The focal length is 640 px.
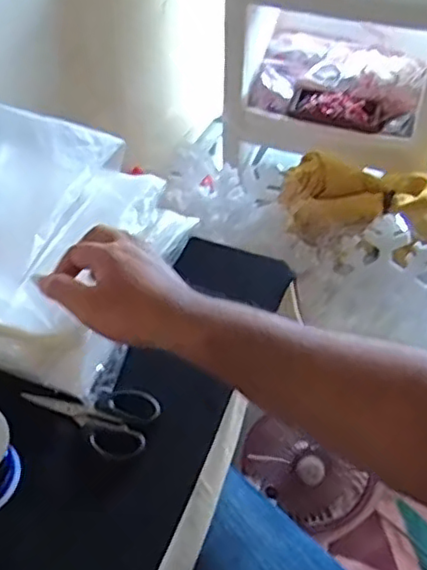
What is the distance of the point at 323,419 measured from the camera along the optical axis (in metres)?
0.433

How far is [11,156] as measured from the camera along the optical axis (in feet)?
2.134

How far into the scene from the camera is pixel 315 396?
1.414 feet

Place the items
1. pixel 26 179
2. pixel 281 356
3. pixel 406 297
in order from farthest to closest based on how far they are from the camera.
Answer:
pixel 406 297, pixel 26 179, pixel 281 356

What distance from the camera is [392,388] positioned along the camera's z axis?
0.413m

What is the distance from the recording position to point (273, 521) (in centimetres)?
58.3

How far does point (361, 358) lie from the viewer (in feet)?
1.386

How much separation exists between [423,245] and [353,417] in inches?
33.30

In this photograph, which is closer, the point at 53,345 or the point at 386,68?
the point at 53,345

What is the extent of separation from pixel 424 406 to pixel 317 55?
4.316ft

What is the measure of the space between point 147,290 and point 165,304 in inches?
0.69

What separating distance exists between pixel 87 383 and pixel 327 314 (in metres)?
0.778

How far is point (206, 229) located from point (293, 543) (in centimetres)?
77.4

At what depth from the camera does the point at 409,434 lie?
0.412 metres

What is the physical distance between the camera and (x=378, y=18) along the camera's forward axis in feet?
4.230

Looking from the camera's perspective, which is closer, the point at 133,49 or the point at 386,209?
the point at 386,209

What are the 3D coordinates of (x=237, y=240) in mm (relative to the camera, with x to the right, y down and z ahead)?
(47, -89, 1270)

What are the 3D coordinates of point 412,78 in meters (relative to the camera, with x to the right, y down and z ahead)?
(0.456, -0.474, 1.460)

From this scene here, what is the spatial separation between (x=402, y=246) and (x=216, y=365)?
33.34 inches

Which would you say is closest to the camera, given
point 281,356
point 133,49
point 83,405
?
point 281,356

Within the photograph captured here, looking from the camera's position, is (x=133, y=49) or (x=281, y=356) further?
(x=133, y=49)

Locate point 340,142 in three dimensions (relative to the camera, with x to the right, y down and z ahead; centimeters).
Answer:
(29.2, -32.9, 147.2)

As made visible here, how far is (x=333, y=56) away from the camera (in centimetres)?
155.5
